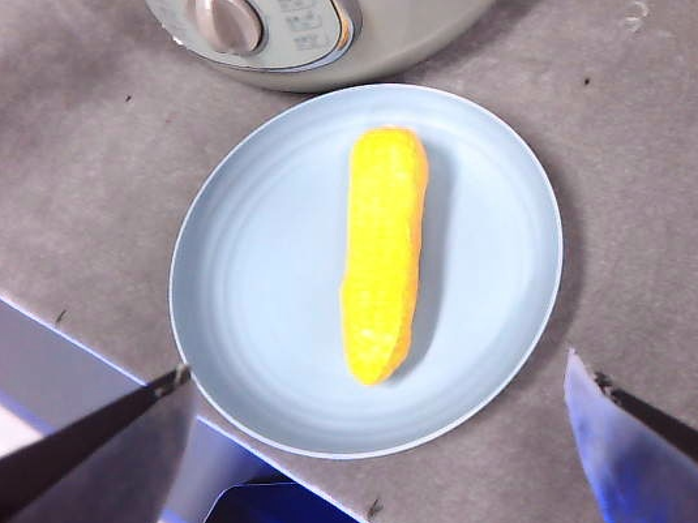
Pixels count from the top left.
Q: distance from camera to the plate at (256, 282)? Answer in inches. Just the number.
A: 12.7
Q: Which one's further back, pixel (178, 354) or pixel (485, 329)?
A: pixel (178, 354)
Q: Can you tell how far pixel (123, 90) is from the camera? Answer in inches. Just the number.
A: 16.7
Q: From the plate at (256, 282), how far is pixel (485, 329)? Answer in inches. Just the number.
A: 5.0
